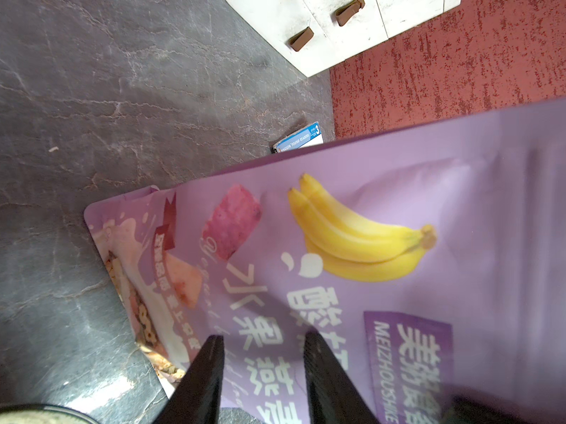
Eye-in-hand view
| finger-to-pouch @ (404, 205) gap | 7.1 cm |
